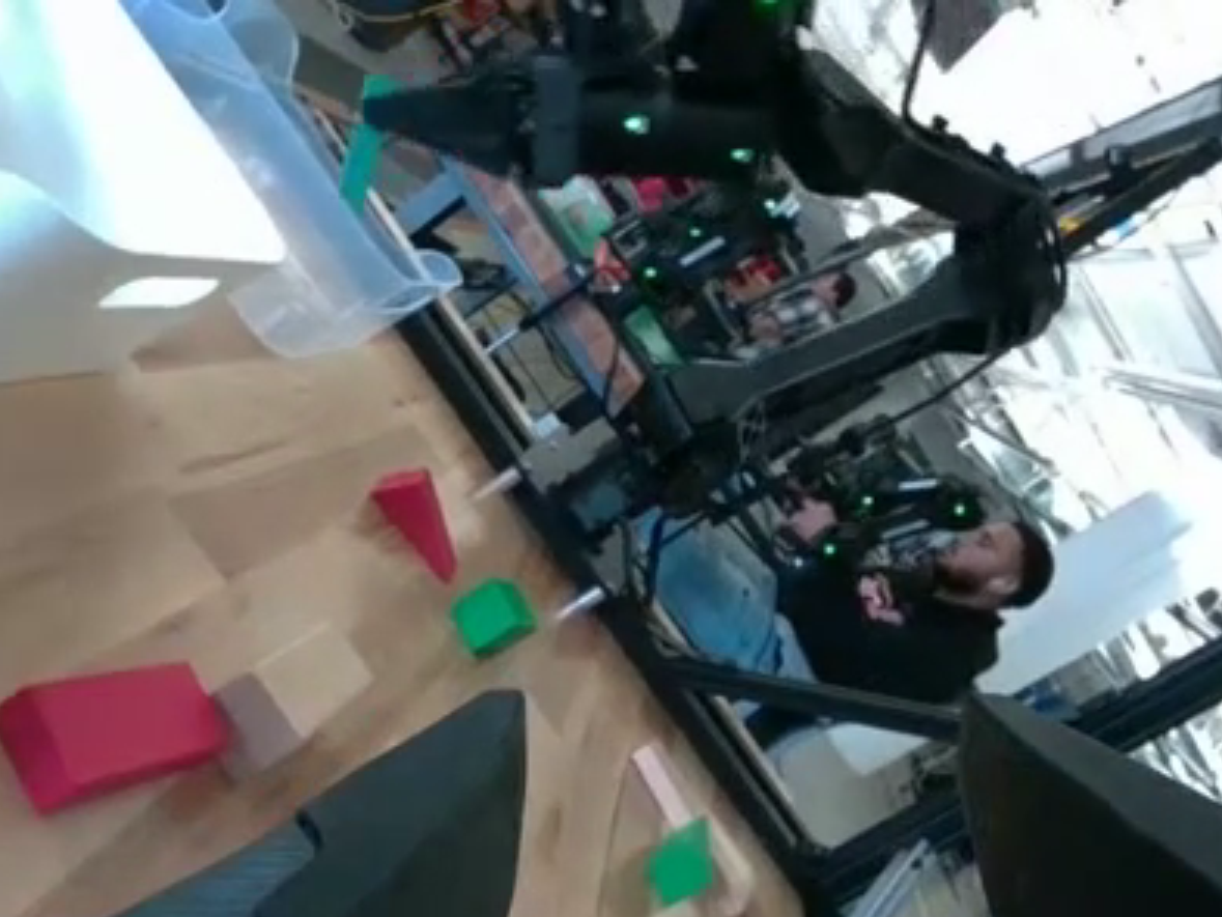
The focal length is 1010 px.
Question: Which has the larger distance to the camera, the green cube at (492, 610) or the red block at (97, 732)?
A: the green cube
B: the red block
Answer: A

Question: What is the true length of the red block at (97, 732), not its size in pixels?
A: 10.7cm
B: 19.0cm
C: 6.0cm
Answer: C

Question: how wide the red block at (97, 732) is?
A: 0.9cm
B: 6.3cm
C: 1.7cm
D: 3.3cm
Answer: D

Question: What is the direct line distance between the green cube at (492, 610) and the red block at (97, 732)?
A: 28.2cm
B: 20.1cm
Answer: A

